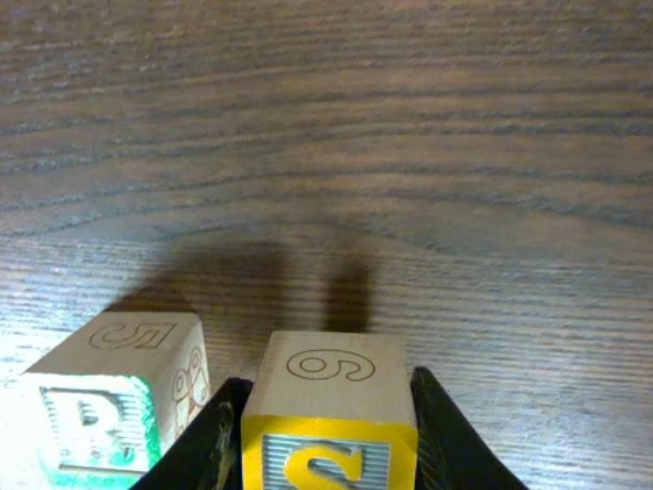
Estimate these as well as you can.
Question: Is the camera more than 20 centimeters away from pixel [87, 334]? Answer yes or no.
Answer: no

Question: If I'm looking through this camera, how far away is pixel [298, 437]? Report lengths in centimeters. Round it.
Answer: 8

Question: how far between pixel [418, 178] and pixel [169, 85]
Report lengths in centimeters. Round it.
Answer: 6

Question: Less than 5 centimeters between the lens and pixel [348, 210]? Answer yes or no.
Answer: no

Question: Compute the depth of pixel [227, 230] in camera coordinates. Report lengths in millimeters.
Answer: 113

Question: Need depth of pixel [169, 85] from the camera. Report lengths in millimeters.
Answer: 104

